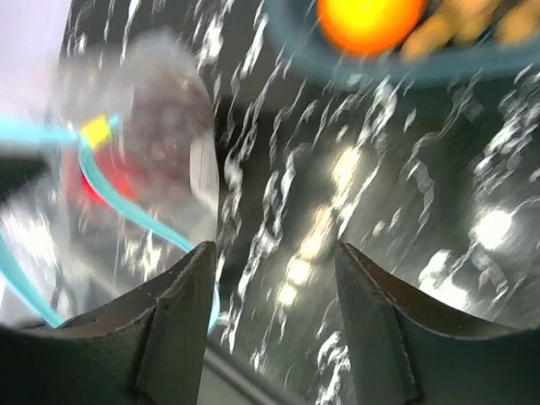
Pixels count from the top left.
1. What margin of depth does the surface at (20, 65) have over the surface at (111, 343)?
47.0 cm.
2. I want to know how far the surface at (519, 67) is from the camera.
27.5 cm.
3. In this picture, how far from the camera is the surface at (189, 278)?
10.7 cm.
